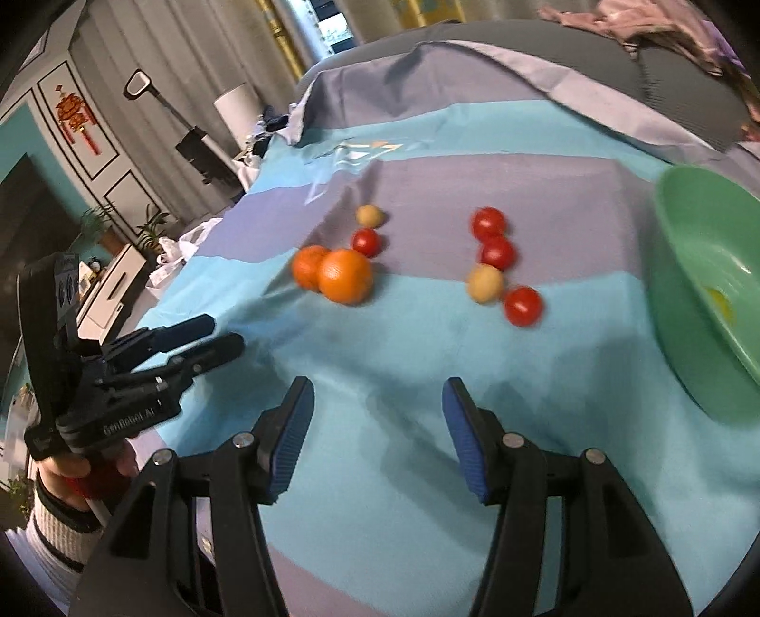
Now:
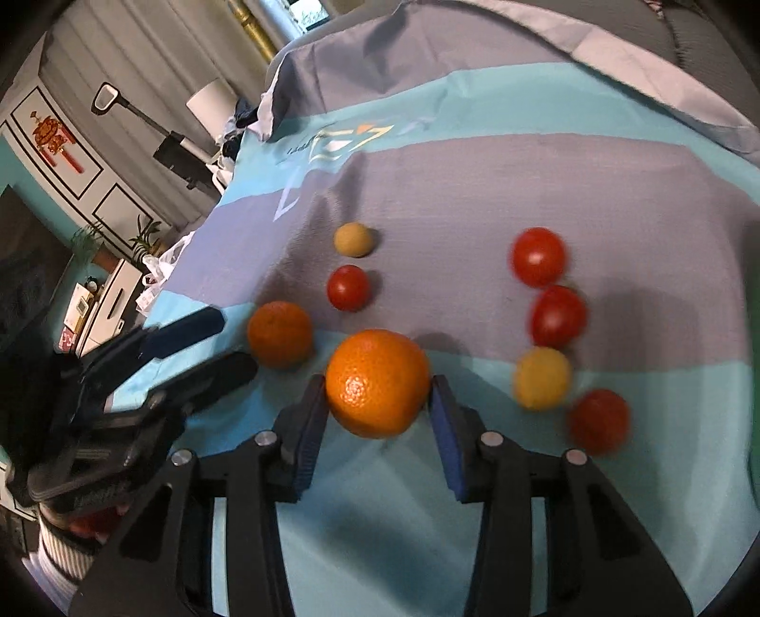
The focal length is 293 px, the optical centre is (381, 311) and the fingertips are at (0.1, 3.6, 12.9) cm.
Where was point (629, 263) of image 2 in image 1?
[551, 228]
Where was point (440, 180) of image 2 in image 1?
[432, 181]
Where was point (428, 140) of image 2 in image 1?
[426, 155]
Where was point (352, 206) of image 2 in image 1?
[369, 195]
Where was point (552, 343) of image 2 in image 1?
[492, 264]
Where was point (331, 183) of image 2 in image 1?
[354, 180]
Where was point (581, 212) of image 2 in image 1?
[521, 200]
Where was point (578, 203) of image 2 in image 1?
[521, 195]
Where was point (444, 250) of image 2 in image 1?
[431, 223]
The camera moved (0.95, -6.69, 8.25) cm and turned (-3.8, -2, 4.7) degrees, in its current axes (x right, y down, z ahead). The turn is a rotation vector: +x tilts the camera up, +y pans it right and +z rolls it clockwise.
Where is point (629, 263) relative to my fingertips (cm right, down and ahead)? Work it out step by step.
Same point in image 1: (551, 228)
Lens distortion: too large to triangulate
Depth by eye ≈ 11.1 cm
Right of the camera ≈ 13.1 cm
Down from the camera ≈ -2.5 cm
From the fingertips = (right, down, depth) - fingertips = (13.1, -2.5, 11.1) - (0.1, 3.6, 12.9) = (13.0, -6.1, -1.8) cm
Between the fingers? no
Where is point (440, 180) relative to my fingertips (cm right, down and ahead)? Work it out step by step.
Same point in image 1: (432, 181)
Lens distortion: too large to triangulate
Depth by eye ≈ 19.9 cm
Right of the camera ≈ 4.4 cm
Down from the camera ≈ -9.8 cm
From the fingertips = (right, down, depth) - fingertips = (4.4, -9.8, 19.9) - (0.1, 3.6, 12.9) = (4.3, -13.4, 7.0) cm
Between the fingers? no
